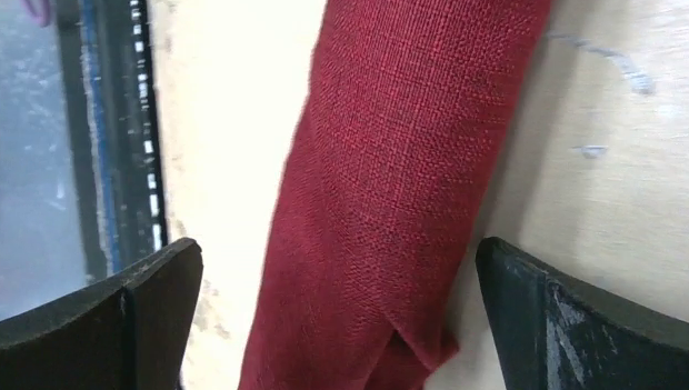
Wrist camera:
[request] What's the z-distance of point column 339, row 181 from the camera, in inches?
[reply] approximately 4.9 in
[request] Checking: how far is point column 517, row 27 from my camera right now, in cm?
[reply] approximately 10.8 cm
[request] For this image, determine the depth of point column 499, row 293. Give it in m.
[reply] approximately 0.135 m
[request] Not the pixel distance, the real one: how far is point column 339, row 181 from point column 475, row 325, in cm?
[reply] approximately 7.3 cm
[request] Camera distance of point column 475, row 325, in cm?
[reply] approximately 16.0 cm
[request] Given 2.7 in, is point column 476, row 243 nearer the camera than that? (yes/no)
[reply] no
